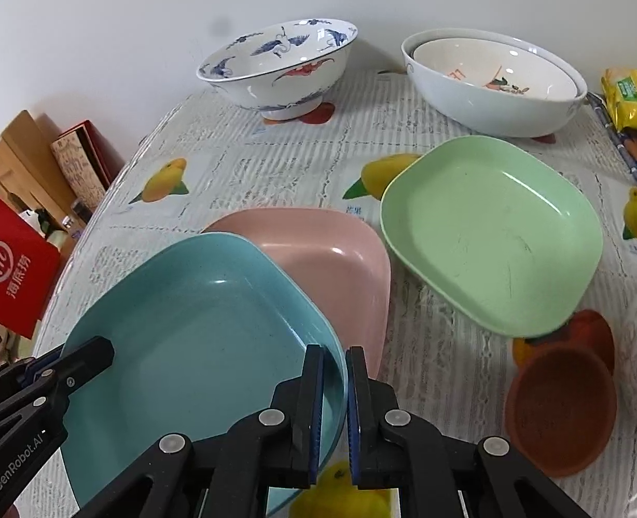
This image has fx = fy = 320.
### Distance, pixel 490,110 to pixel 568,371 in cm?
20.2 centimeters.

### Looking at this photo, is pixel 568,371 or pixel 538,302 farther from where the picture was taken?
Pixel 538,302.

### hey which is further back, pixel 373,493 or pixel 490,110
Pixel 490,110.

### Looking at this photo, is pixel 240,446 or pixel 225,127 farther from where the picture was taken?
Pixel 225,127.

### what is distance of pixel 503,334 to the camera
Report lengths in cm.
14.7 centimeters.

